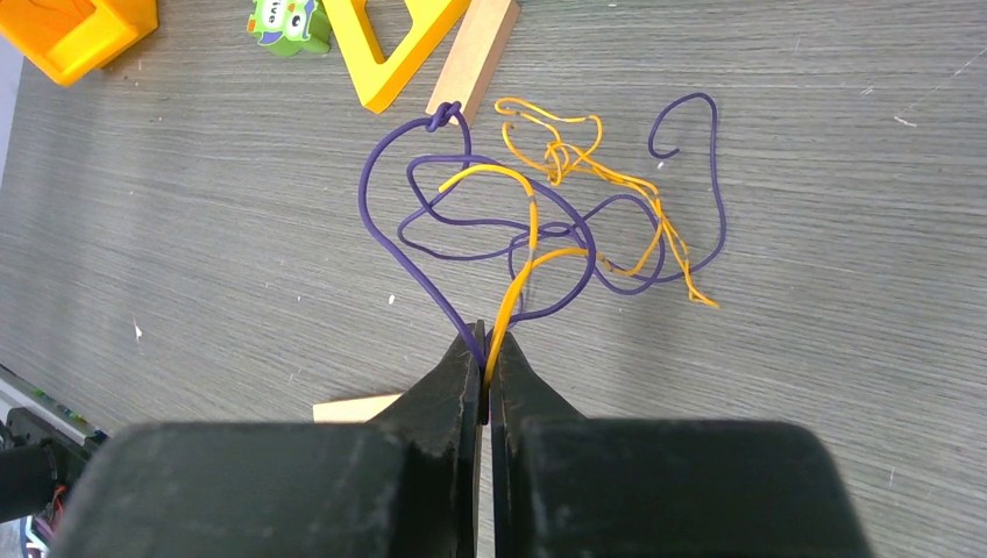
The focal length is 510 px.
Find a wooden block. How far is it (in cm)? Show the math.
Position in the image: (484, 29)
Edges: (452, 48), (496, 67)
Apparent span = √((496 - 452)² + (67 - 48)²) = 48 px
Actual span ≈ 2.8 cm
Distance from the camera = focal length × actual span / apparent span = 510 × 2.8 / 48 = 29.8 cm
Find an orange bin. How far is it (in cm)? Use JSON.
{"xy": [70, 34], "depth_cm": 43.1}
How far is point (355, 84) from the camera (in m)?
0.32
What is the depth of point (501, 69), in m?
0.29
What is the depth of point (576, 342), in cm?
25.9
